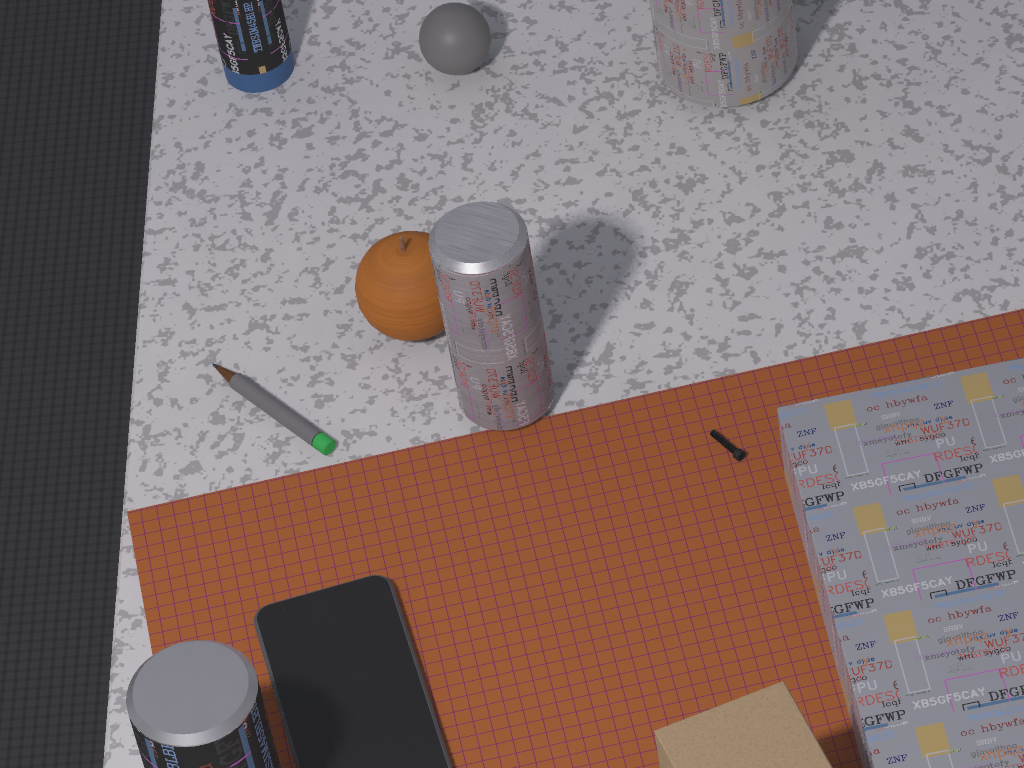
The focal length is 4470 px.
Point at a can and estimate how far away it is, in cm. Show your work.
Location: (492, 315)
Edges: (444, 324), (540, 307)
Size in pixels = √((540 - 444)² + (324 - 307)²) = 97 px
True size ≈ 5.2 cm
Depth = focal length × true size / size in pixels = 4470 × 5.2 / 97 = 239.6 cm
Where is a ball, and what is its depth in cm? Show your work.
Location: (455, 38)
Edges: (419, 38), (490, 38)
Size in pixels = 490 - 419 = 71 px
True size ≈ 4.2 cm
Depth = focal length × true size / size in pixels = 4470 × 4.2 / 71 = 264.4 cm
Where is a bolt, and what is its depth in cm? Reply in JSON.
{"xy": [728, 446], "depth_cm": 241.8}
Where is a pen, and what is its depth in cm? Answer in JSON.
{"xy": [278, 410], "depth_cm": 247.1}
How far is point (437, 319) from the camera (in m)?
2.477
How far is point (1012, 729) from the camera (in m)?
2.203
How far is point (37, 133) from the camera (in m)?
3.784
